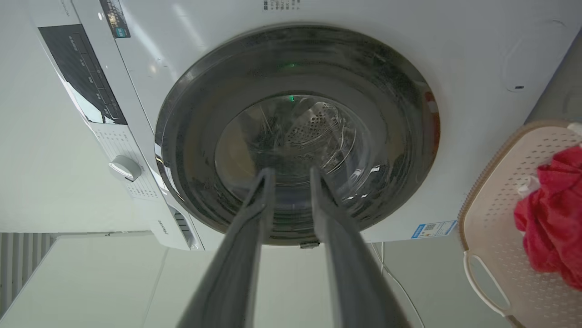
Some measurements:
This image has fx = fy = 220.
Depth estimate for the point at (x=533, y=246), please. -> 38.8 cm.
What is the distance between the camera and the point at (x=231, y=170)? -> 45.3 cm.
Looking at this photo, what's the depth of the point at (x=399, y=144)? -> 39.1 cm.
